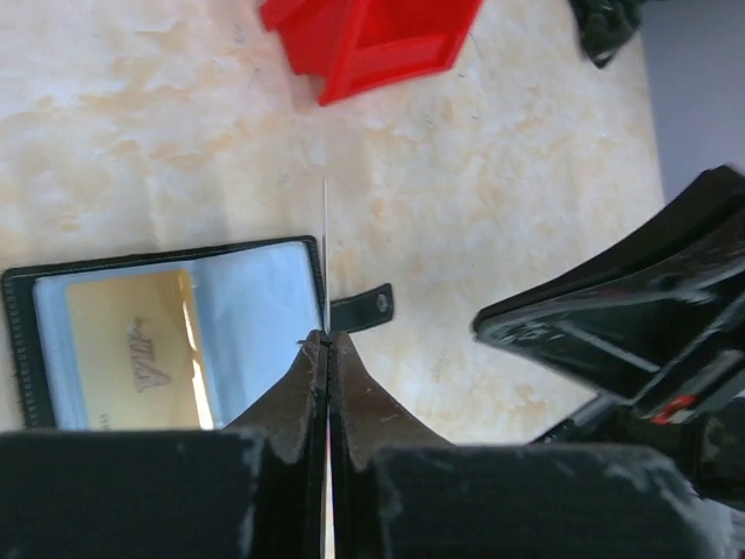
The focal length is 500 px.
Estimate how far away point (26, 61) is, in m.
0.21
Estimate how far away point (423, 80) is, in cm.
36.5
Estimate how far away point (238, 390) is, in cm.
25.1
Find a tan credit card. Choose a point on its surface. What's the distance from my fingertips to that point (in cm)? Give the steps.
Where the fingertips would meet: at (329, 345), depth: about 14.9 cm
Tan credit card: at (134, 319), depth: about 22.2 cm
Forward = object depth - fingertip depth = 22.2 - 14.9 = 7.3 cm
Right of the fingertips: about -8.6 cm
Down from the fingertips: about -0.2 cm
Distance = sqrt(forward^2 + right^2 + down^2) = sqrt(7.3^2 + (-8.6)^2 + (-0.2)^2) = 11.3 cm
